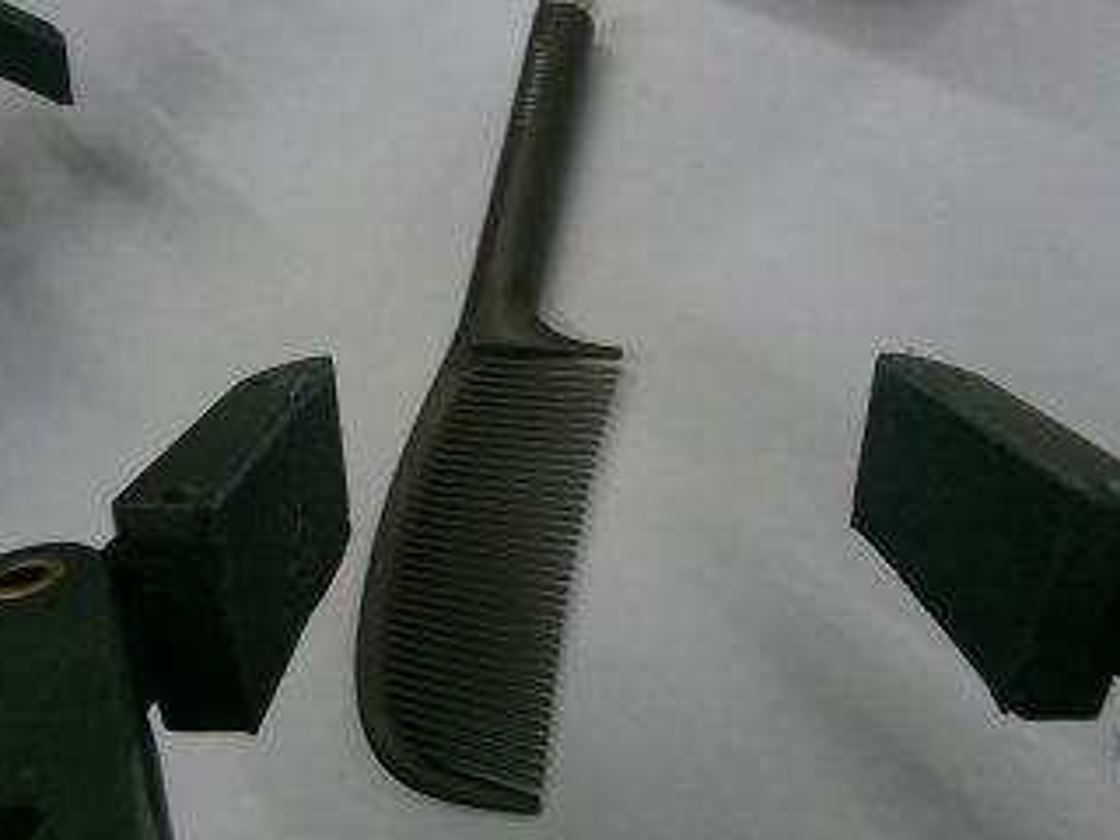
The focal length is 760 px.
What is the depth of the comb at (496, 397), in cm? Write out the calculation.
Physical size ≈ 4.5 cm
Edges: (433, 386), (608, 418)
Size in pixels = √((608 − 433)² + (418 − 386)²) = 178 px
Distance from the camera = focal length × physical size ÷ size in pixels = 760 × 4.5 ÷ 178 = 19.2 cm
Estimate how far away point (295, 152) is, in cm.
26.8
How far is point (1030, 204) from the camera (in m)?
0.168
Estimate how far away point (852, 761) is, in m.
0.140
